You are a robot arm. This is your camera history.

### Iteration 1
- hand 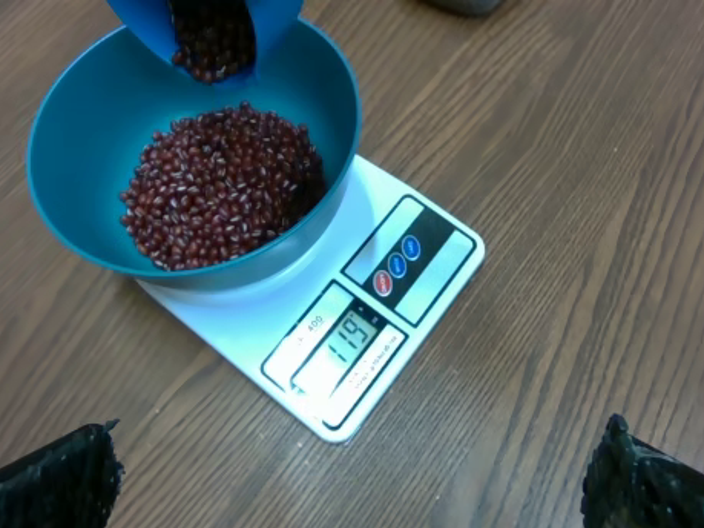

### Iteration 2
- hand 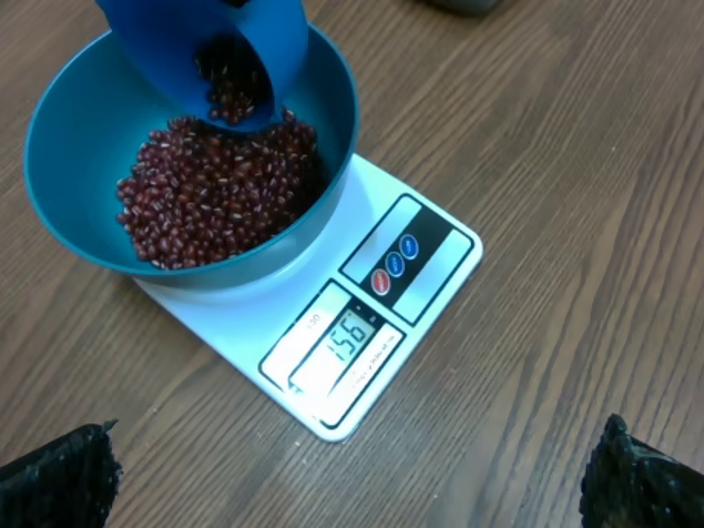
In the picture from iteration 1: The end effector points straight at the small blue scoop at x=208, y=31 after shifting 2.4 inches left and 2.9 inches up.

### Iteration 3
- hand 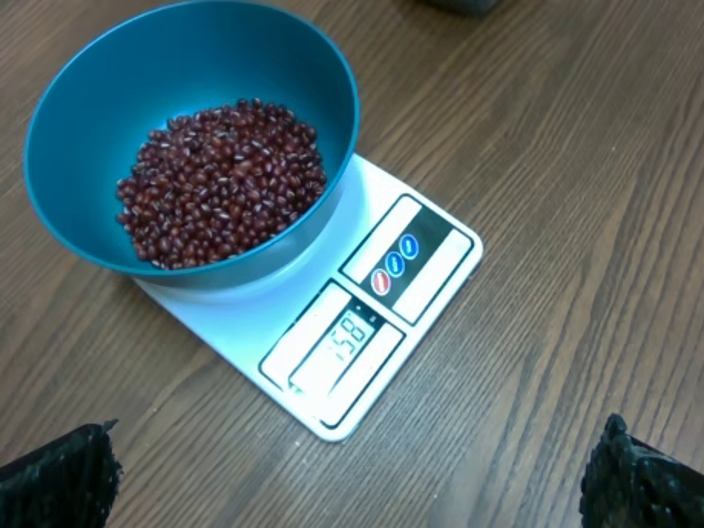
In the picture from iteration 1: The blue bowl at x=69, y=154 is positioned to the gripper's left.

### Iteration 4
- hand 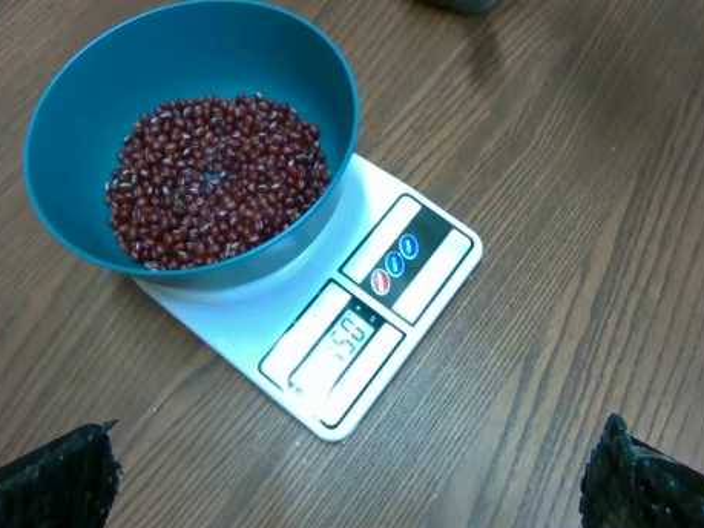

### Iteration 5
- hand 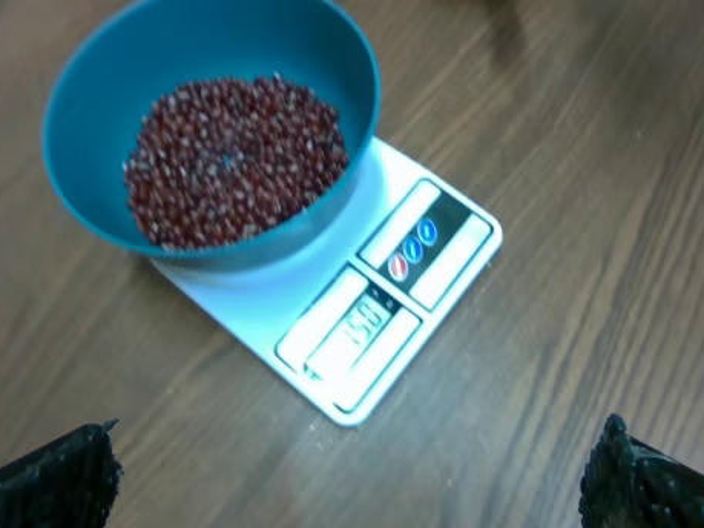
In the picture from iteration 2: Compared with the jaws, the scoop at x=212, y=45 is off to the left.
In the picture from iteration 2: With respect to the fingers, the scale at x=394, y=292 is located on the right.
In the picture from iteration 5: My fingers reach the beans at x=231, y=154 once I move 3.0 inches left, 0.4 inches up and 8.7 inches forward.
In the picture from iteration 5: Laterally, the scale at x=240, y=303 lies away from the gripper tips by 2.7 inches left.
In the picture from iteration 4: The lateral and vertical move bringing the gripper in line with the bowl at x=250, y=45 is 2.5 inches left and 2.6 inches up.
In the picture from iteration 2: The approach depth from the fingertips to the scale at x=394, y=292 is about 7.4 inches.
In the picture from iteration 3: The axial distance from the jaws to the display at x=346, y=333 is 6.7 inches.
